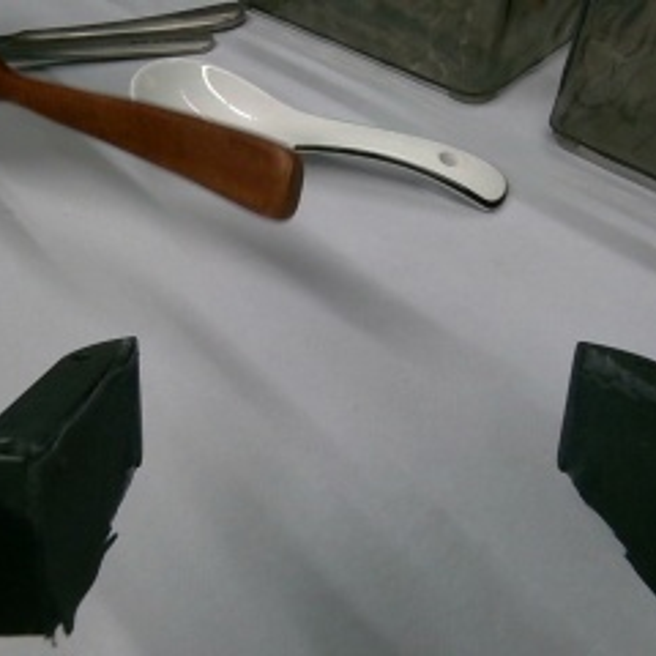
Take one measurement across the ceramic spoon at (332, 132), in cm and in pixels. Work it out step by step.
Real span ~ 13.5 cm
Edge pixels: (140, 70), (506, 190)
Span in pixels = sqrt((506 - 140)**2 + (190 - 70)**2) = 385 px
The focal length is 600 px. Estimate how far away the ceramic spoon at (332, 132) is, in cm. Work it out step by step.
Depth = focal length * real span / span in pixels = 600 * 13.5 / 385 = 21.0 cm
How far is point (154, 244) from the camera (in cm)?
19.2
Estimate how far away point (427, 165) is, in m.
0.185
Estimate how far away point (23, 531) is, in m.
0.063
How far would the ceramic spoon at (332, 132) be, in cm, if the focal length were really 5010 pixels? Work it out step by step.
Depth = focal length * real span / span in pixels = 5010 * 13.5 / 385 = 175.7 cm
